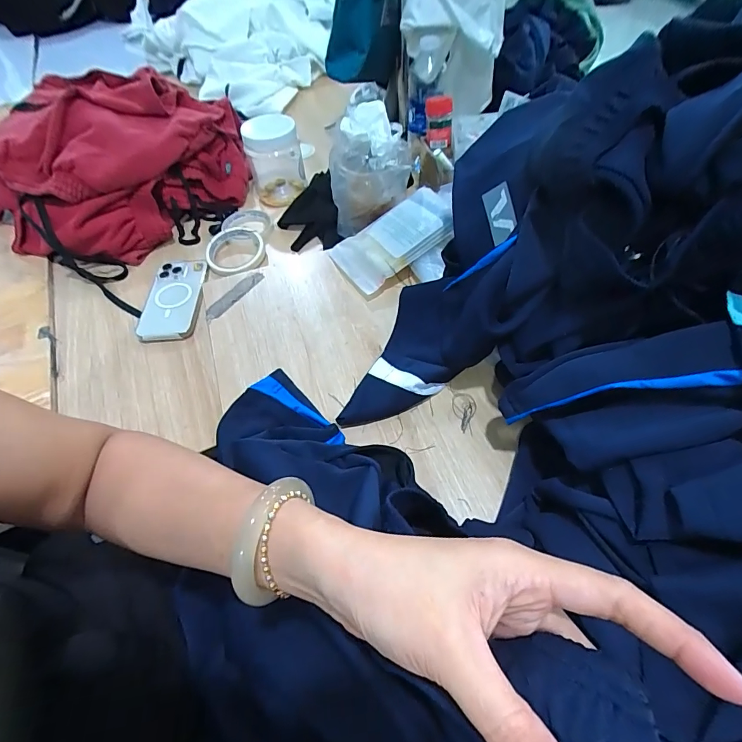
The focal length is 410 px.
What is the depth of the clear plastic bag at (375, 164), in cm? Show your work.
Endpoints: (352, 95), (372, 222)
True span ≈ 18.1 cm
Span in pixels = sqrt((372 - 352)^2 + (222 - 95)^2) = 129 px
Distance from the camera = focal length * true span / span in pixels = 410 * 18.1 / 129 = 57.5 cm
